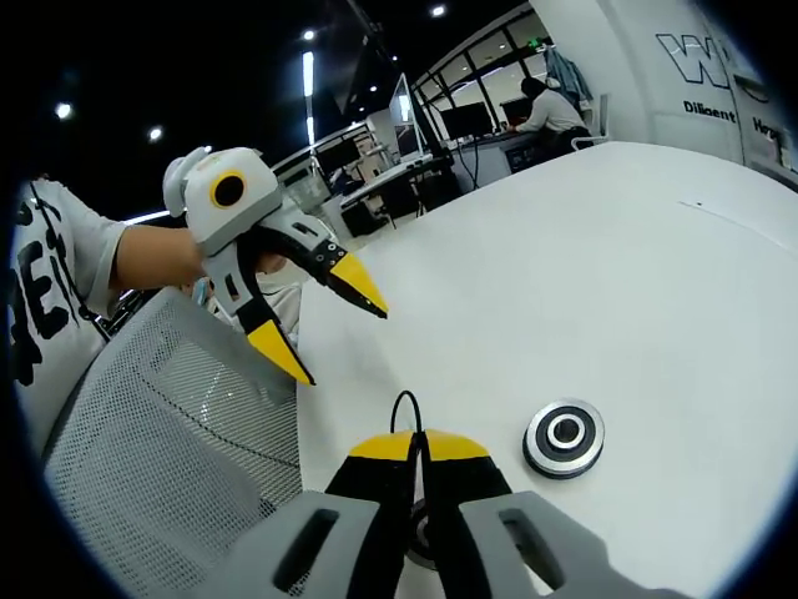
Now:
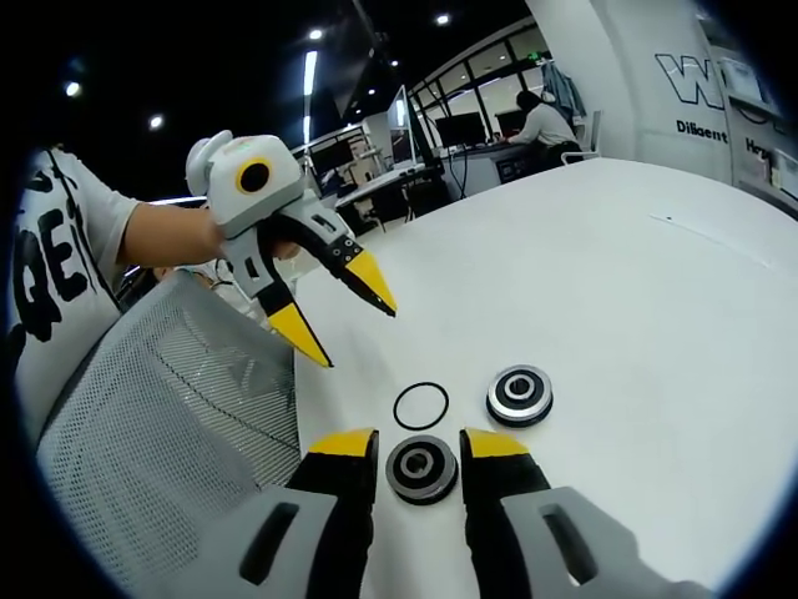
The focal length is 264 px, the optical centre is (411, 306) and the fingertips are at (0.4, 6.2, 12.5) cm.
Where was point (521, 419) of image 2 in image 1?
[568, 473]
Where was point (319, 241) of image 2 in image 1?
[302, 249]
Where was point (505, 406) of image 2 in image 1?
[548, 456]
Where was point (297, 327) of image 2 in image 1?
[276, 345]
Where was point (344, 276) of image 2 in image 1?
[330, 282]
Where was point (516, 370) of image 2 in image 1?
[562, 406]
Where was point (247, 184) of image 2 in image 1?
[222, 198]
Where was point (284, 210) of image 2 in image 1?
[264, 221]
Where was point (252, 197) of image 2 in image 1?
[229, 212]
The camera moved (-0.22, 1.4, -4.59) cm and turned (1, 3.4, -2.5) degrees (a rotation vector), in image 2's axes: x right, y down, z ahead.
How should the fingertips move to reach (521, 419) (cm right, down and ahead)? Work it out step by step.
Same point in image 1: (568, 473)
Lens distortion: too large to triangulate
Depth ≈ 13.6 cm
Right of the camera ≈ 6.5 cm
Down from the camera ≈ 6.7 cm
From the fingertips = (right, down, depth) - fingertips = (6.5, 6.7, 13.6) - (0.4, 6.2, 12.5) = (6.1, 0.5, 1.1) cm
If I closed now, would that point be between the fingertips? no
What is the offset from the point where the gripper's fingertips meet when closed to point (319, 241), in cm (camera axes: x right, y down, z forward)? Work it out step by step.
Same point in image 1: (302, 249)
Lens distortion: small
Corrected for the turn = (302, 249) rotated by (-1, -3.4, 2.5) degrees = (286, 247)
Disparity in x = 286 - 319 = -33 px
Pixels from centre = 286 - 411 = -125 px
Depth = (focal length * move right - pixels from centre * move ahead) / disparity = (264 * (-0.22) - (-125) * (-4.59)) / (-33) = (-58.08 - 573.75) / (-33) = -631.83 / (-33) = 19.1 cm
Right of the camera ≈ -7.1 cm
Down from the camera ≈ -5.0 cm
From the fingertips = (right, down, depth) - fingertips = (-7.1, -5.0, 19.1) - (0.4, 6.2, 12.5) = (-7.5, -11.2, 6.6) cm
If I closed now, would that point be between the fingertips? no
